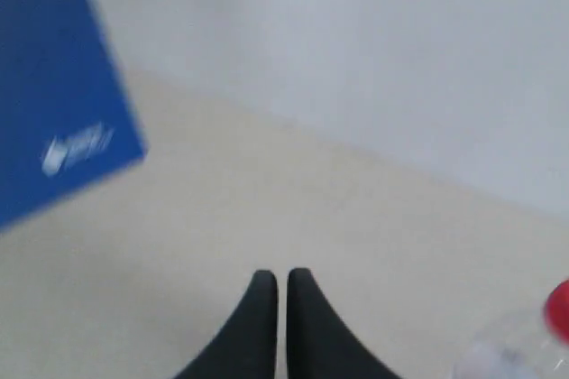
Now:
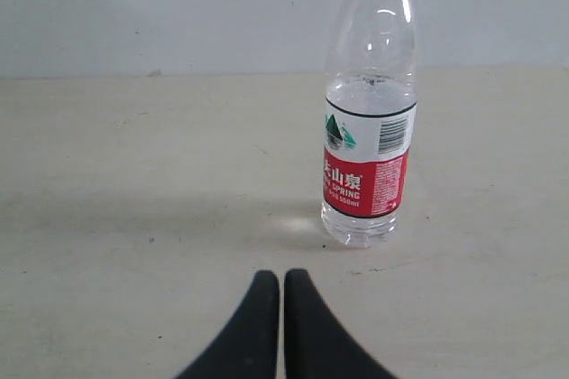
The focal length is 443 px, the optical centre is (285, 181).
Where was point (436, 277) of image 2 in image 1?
out of view
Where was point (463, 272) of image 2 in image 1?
out of view
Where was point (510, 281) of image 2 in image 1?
out of view
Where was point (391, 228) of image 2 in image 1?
out of view
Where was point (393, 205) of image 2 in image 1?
out of view
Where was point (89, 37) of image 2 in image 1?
[249, 79]
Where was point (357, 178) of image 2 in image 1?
out of view
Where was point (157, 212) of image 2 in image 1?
hidden
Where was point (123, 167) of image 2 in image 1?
[245, 251]
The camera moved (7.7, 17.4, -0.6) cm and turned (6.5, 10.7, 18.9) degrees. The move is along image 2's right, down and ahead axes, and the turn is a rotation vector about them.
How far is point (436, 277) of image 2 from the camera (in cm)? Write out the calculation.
In image 1: out of view, so can't triangulate
Depth ≈ 33.8 cm
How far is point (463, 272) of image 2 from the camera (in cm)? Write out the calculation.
In image 1: out of view, so can't triangulate
Depth ≈ 34.1 cm
